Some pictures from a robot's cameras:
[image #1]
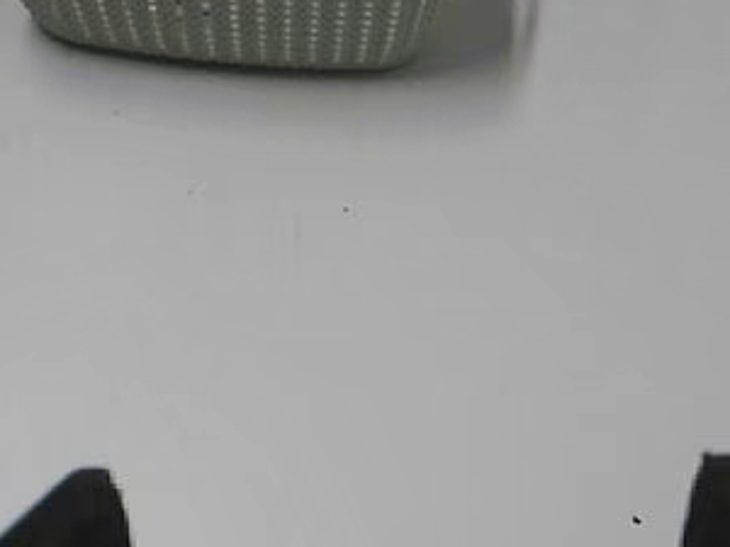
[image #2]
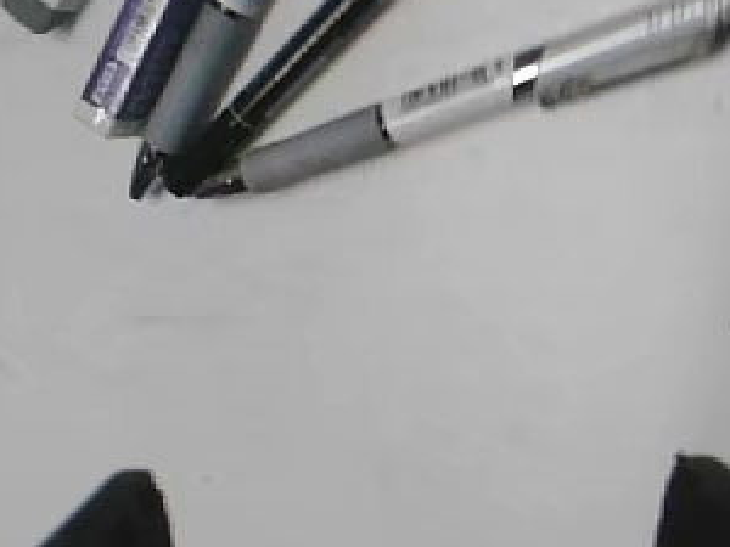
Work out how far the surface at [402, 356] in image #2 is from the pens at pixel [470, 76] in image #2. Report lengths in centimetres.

6.8 cm

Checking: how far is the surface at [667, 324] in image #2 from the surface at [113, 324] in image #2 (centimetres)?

14.3 cm

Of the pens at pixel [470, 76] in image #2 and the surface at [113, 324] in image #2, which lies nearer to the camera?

The pens at pixel [470, 76] in image #2

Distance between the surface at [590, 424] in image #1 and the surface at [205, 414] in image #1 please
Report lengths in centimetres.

12.9 cm

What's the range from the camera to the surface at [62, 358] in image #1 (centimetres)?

40.7 cm

